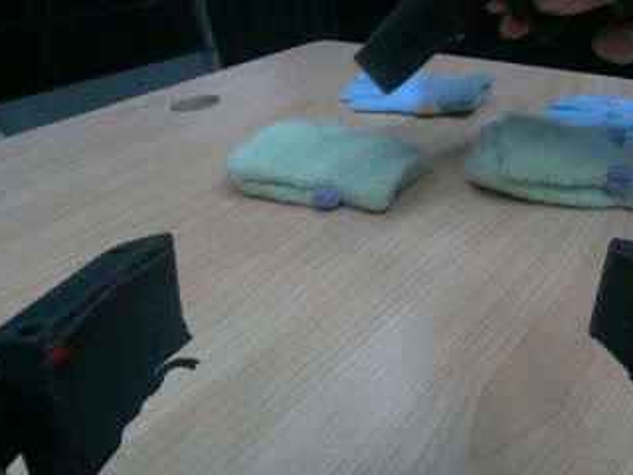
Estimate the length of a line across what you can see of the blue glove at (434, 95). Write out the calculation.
Actual span ≈ 12.7 cm
Edge pixels: (341, 94), (487, 96)
Span in the image = √((487 − 341)² + (96 − 94)²) = 146 px
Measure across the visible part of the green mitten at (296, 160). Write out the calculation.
Actual span ≈ 11.0 cm
Edge pixels: (233, 150), (411, 180)
Span in the image = √((411 − 233)² + (180 − 150)²) = 181 px
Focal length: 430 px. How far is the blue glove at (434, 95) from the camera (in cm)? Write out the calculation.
Distance = focal length × actual span / span in the image = 430 × 12.7 / 146 = 37.4 cm
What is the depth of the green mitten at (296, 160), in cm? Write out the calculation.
Distance = focal length × actual span / span in the image = 430 × 11.0 / 181 = 26.1 cm
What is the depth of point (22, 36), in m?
1.410
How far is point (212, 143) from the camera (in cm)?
33.9
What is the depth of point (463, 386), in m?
0.146
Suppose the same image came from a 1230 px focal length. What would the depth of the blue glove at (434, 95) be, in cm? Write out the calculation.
Distance = focal length × actual span / span in the image = 1230 × 12.7 / 146 = 107.0 cm
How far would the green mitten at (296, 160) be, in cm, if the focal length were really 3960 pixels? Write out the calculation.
Distance = focal length × actual span / span in the image = 3960 × 11.0 / 181 = 240.7 cm
